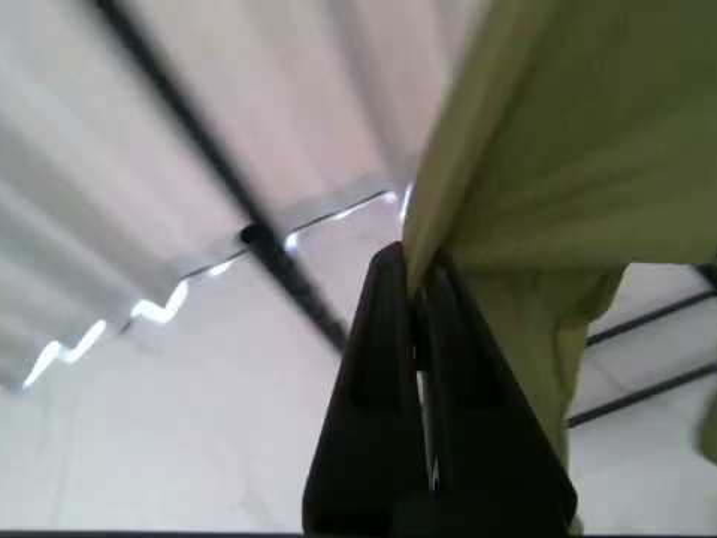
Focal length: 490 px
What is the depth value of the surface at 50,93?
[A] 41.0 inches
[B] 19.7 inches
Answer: A
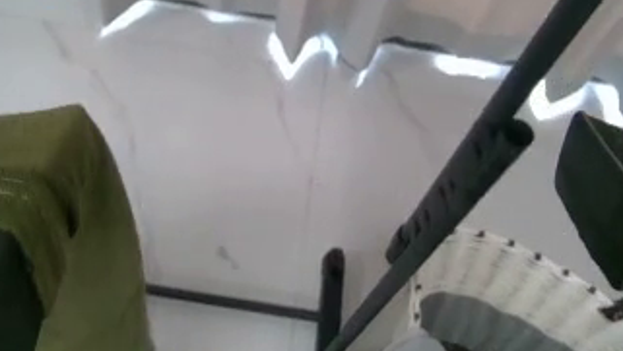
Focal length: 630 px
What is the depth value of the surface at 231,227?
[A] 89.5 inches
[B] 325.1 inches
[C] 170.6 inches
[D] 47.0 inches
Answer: D
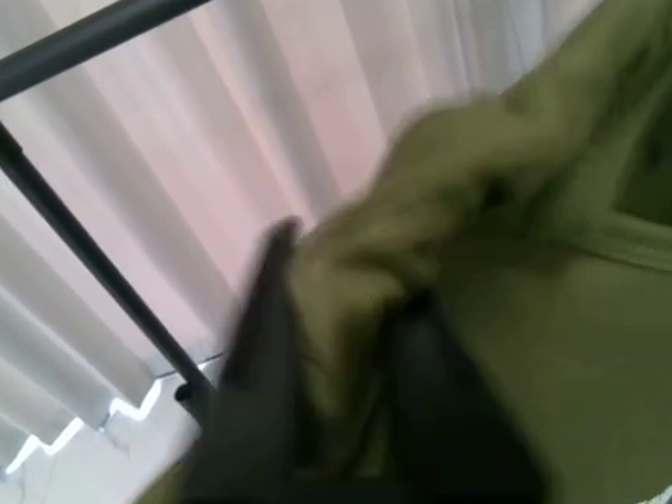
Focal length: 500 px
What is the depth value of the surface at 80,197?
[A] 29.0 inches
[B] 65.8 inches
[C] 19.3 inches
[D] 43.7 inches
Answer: D
